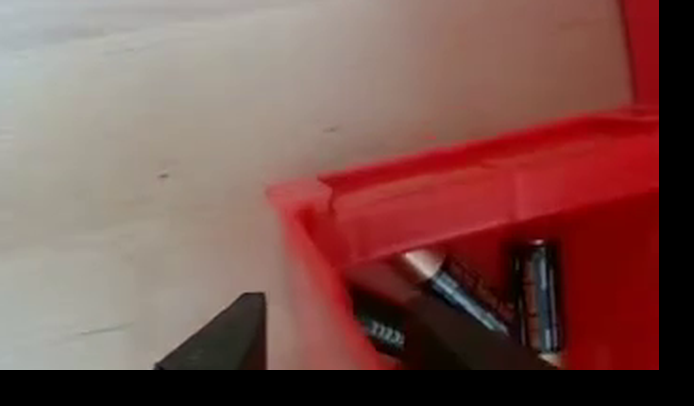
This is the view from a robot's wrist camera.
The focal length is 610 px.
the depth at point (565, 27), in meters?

0.190 metres

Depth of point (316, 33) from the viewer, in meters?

0.166 metres

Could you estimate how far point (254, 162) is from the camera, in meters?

0.166 metres

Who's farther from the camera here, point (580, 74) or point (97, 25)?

point (580, 74)

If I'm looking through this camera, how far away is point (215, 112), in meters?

0.160 metres

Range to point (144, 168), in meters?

0.156 metres

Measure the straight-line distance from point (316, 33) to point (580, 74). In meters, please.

0.084 metres

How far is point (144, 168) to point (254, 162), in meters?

0.029 metres

